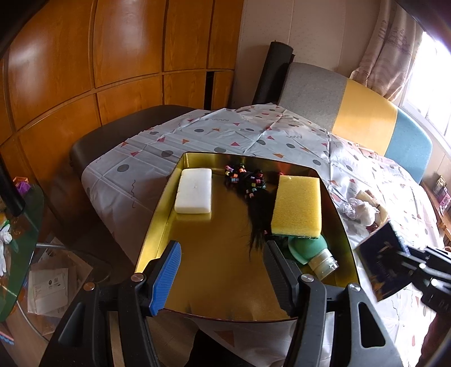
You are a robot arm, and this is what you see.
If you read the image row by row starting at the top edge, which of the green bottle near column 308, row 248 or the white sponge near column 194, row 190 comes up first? The white sponge.
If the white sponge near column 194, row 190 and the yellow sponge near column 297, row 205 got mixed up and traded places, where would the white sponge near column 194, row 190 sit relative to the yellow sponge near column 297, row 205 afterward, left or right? Right.
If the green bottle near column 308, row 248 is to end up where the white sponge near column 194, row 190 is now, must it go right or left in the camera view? Left.
